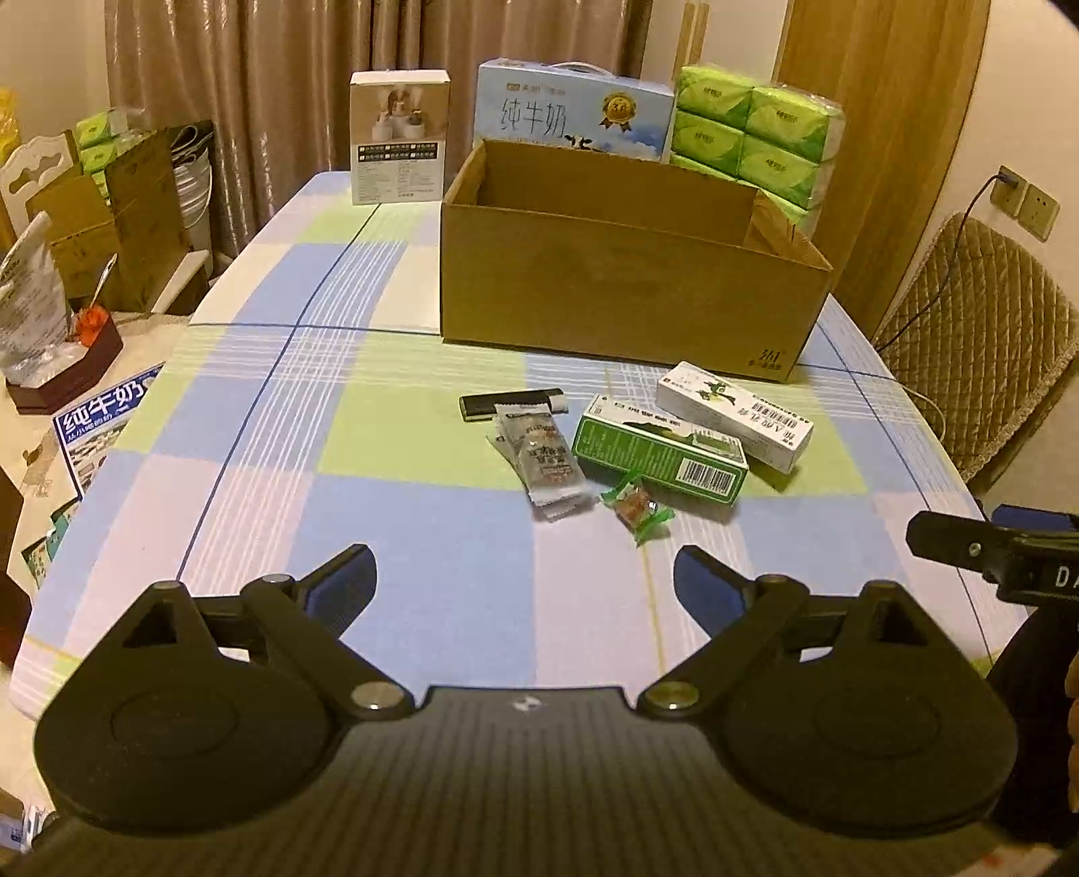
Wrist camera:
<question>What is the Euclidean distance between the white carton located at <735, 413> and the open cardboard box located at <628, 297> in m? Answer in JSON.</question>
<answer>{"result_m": 0.125}</answer>
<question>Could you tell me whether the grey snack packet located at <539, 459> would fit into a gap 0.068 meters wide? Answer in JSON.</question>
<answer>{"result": true}</answer>
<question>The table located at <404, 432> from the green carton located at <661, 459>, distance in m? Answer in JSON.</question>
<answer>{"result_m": 0.178}</answer>
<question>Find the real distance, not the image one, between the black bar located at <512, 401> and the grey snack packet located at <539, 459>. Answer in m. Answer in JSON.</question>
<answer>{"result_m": 0.073}</answer>
